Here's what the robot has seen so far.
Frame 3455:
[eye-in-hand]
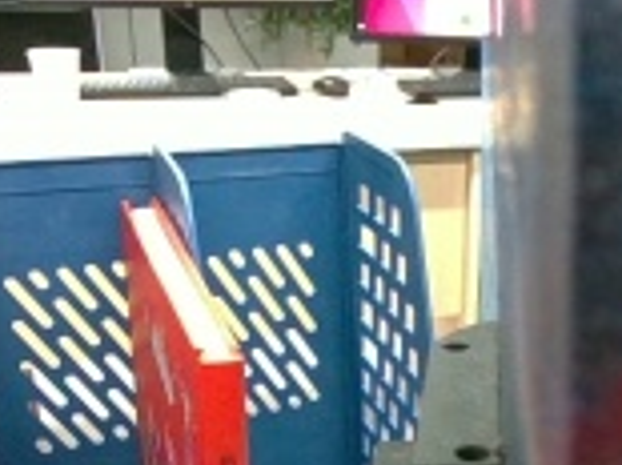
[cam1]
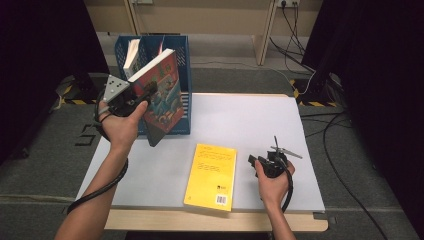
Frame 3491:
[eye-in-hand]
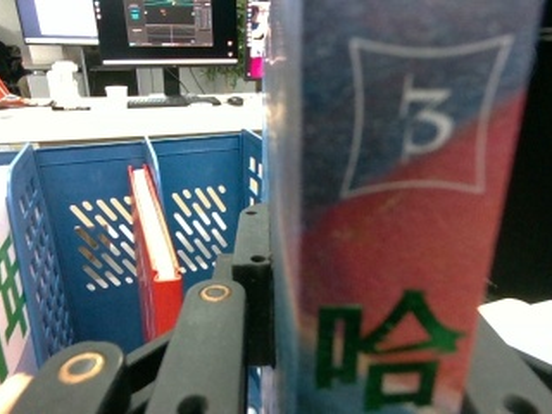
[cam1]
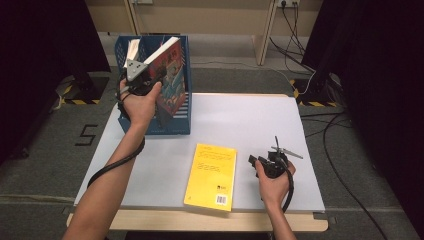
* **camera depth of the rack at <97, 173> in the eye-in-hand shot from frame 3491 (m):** 0.298
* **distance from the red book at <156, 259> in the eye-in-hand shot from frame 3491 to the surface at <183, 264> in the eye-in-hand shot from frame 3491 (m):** 0.194
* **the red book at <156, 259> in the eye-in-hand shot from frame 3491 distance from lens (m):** 0.171
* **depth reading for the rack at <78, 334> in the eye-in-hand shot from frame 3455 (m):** 0.406
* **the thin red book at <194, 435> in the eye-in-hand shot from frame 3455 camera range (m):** 0.256
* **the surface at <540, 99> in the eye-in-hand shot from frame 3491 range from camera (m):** 1.144
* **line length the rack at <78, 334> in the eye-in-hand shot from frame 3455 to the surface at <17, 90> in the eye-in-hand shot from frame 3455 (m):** 1.372
